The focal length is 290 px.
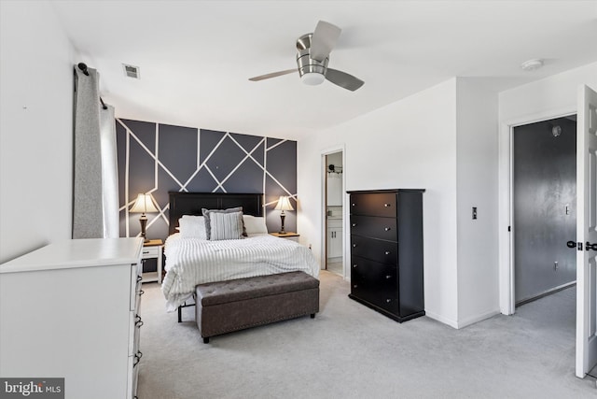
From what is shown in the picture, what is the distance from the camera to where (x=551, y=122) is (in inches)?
144

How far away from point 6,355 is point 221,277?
196 centimetres

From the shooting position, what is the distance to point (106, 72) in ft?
8.87

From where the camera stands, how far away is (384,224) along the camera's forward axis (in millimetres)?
3109

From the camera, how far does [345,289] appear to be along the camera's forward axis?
4016mm

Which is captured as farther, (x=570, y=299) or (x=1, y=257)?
(x=570, y=299)

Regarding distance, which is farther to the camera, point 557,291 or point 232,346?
point 557,291

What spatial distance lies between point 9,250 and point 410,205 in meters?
3.07

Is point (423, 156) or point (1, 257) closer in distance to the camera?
point (1, 257)

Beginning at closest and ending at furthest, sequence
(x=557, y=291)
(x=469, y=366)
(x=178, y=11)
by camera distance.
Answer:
(x=178, y=11), (x=469, y=366), (x=557, y=291)

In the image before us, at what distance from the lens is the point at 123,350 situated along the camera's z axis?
3.58 feet

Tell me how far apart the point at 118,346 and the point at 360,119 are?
383 cm

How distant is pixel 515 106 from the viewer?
9.96ft

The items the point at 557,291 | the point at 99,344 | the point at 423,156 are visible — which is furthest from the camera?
the point at 557,291

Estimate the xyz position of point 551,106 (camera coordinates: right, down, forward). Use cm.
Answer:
(244, -90, 275)

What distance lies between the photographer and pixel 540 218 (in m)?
3.62

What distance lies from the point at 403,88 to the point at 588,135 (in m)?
1.59

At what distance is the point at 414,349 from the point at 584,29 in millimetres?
2679

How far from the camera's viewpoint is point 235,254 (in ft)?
9.86

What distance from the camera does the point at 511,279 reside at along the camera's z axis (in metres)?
3.11

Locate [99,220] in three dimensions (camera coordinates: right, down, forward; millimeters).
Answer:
(-1682, 173, 2408)

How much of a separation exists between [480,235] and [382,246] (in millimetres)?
1021

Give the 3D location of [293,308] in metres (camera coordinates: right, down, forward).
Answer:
(-0.05, 1.10, 2.88)
